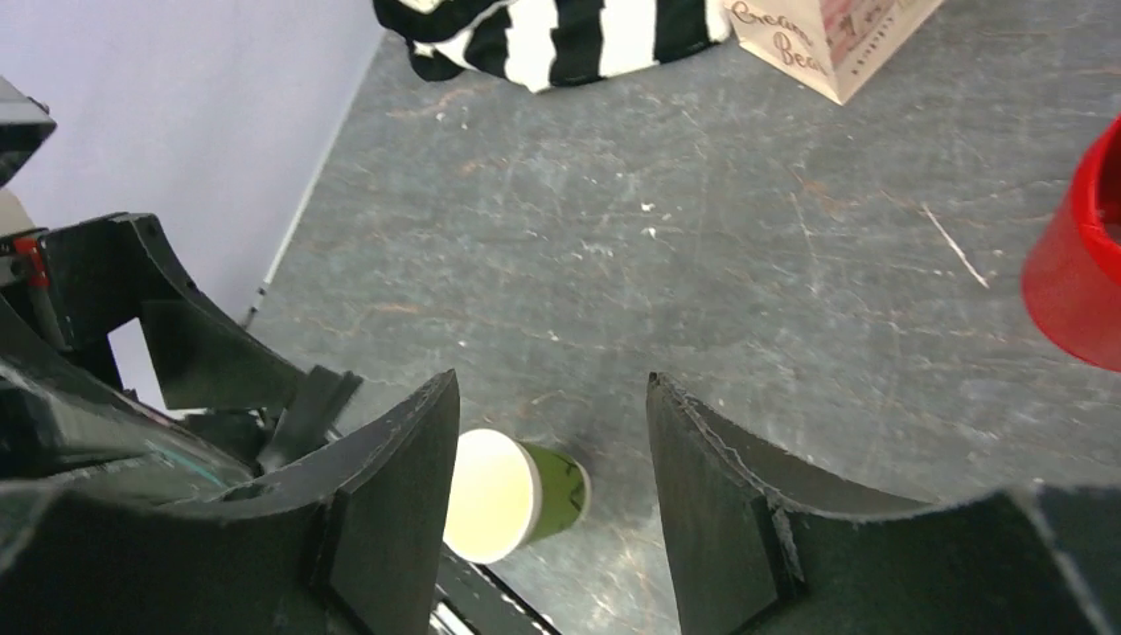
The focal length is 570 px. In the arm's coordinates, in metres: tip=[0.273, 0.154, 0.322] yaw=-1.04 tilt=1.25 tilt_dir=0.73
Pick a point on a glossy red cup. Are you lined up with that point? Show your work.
Glossy red cup: at (1072, 267)
Spot straight below the gripper: (780, 456)
Error right in the picture ≈ 0.157 m
Error up in the picture ≈ 0.075 m
Picture right, in the arm's axes = (cos(yaw), sin(yaw)) = (cos(-1.04), sin(-1.04)) = (0.506, -0.862)
Picture up, in the arm's axes = (-sin(yaw), cos(yaw)) = (0.862, 0.506)
Move = error right × picture right + error up × picture up = 0.157 × (0.506, -0.862) + 0.075 × (0.862, 0.506) = (0.144, -0.097) m
Goal = tip + move = (0.273, 0.154) + (0.144, -0.097) = (0.417, 0.057) m
Distance to move = √(0.144² + (-0.097)²) = 0.174 m
Lined up (within 0.02 m)? 0.174 ≥ 0.02, so no
